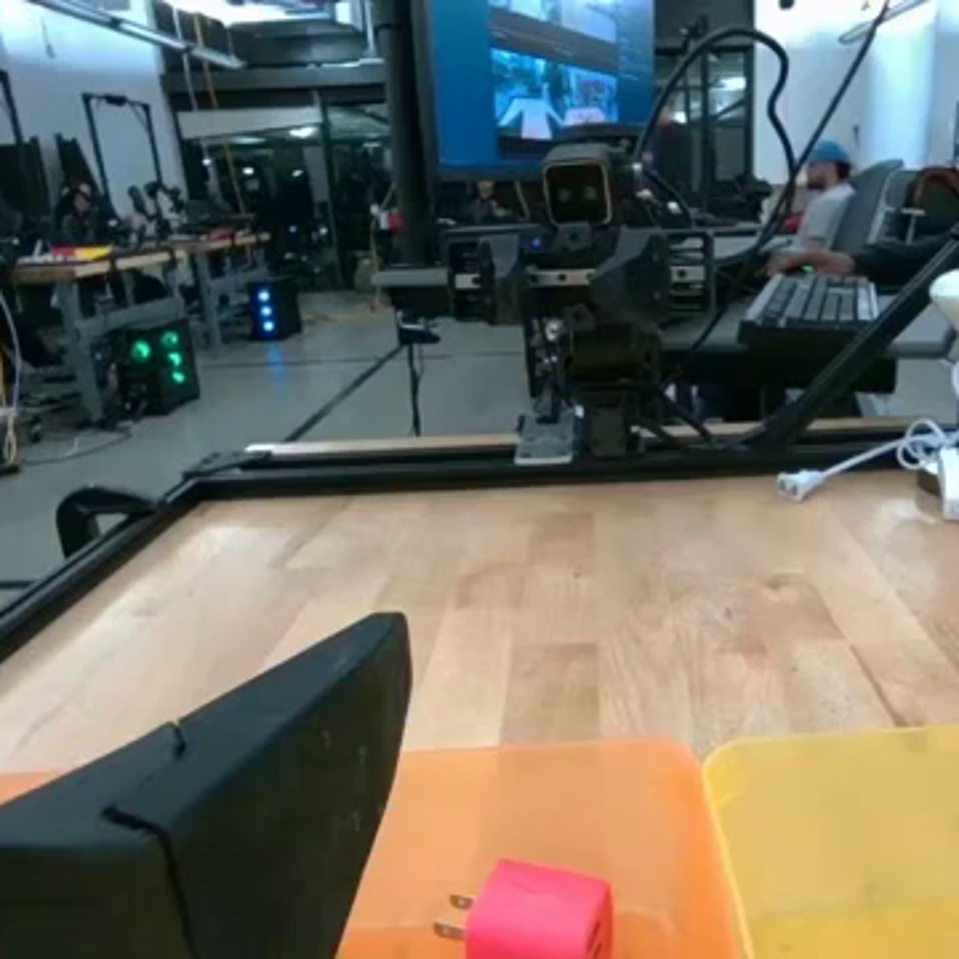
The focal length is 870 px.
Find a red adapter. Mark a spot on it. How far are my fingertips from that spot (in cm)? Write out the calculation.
Where the fingertips would meet: pixel (691, 640), depth ≈ 11.0 cm
Red adapter: pixel (542, 907), depth ≈ 26.7 cm
Ahead = object depth - fingertip depth = 26.7 - 11.0 = 15.7 cm
Right of the fingertips ≈ -3.2 cm
Down from the fingertips ≈ 11.1 cm
Distance = √(ahead² + right² + down²) = √(15.7² + (-3.2)² + 11.1²) = 19.5 cm
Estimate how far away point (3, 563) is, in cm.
286.2
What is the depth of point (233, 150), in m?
5.394
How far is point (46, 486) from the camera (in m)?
3.614
